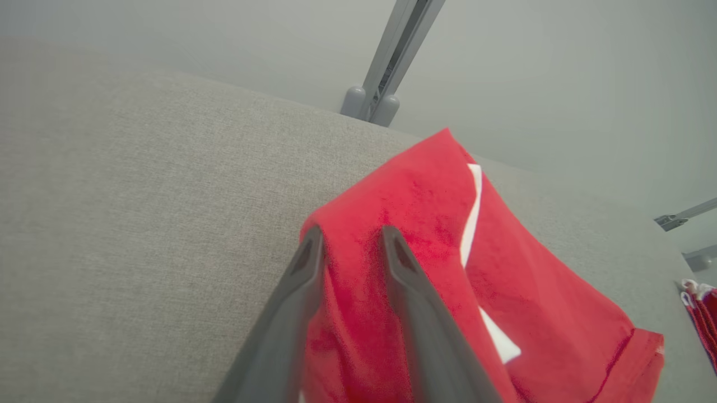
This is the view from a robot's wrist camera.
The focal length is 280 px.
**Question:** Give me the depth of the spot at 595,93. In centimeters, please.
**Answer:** 53.8 centimeters

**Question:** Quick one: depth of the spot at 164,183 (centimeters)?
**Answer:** 19.9 centimeters

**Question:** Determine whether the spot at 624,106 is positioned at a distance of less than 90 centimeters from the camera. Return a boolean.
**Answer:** True

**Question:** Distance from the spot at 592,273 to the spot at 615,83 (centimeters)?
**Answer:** 44.7 centimeters

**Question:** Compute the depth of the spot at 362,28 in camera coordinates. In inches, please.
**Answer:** 18.1 inches

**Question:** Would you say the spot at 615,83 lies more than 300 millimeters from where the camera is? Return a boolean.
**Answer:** True

